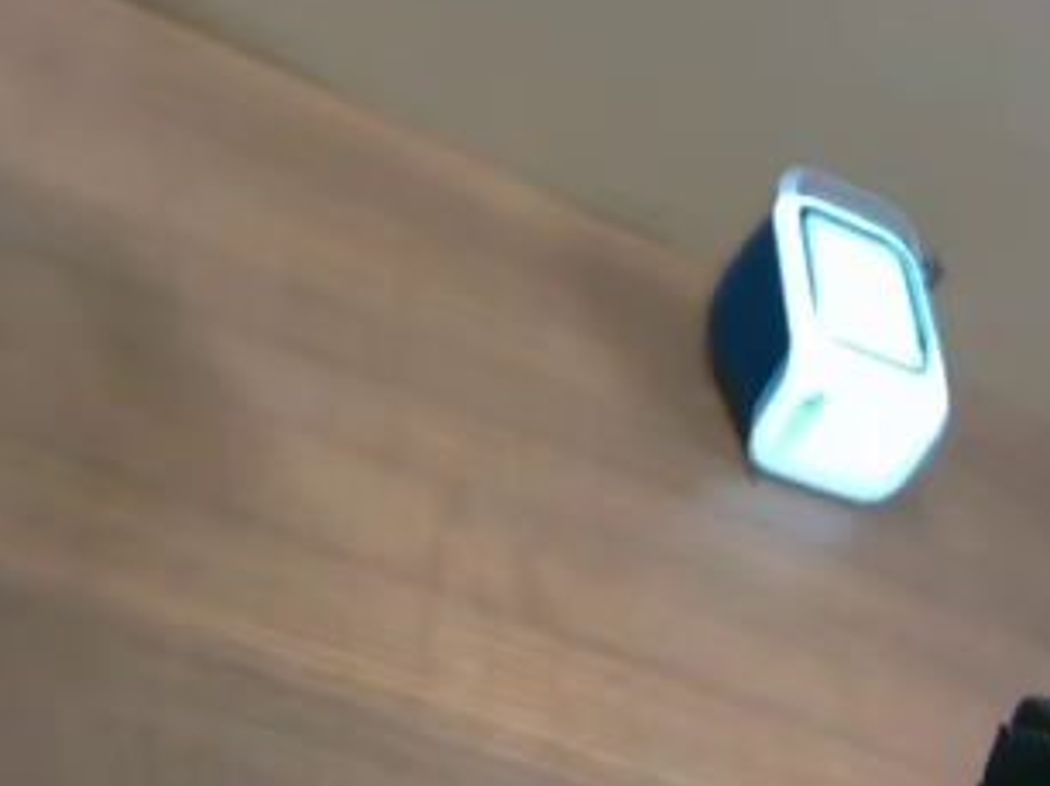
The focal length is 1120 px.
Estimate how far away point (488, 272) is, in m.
0.531
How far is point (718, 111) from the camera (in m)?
0.606
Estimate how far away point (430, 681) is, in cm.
32.6
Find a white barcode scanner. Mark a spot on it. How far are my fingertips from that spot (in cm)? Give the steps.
Where the fingertips would meet: pixel (432, 760), depth ~ 9.5 cm
White barcode scanner: pixel (825, 344), depth ~ 48.4 cm
Forward = object depth - fingertip depth = 48.4 - 9.5 = 38.9 cm
Right of the fingertips ~ 16.7 cm
Down from the fingertips ~ -4.3 cm
Total distance = sqrt(forward**2 + right**2 + down**2) = sqrt(38.9**2 + 16.7**2 + (-4.3)**2) = 42.6 cm
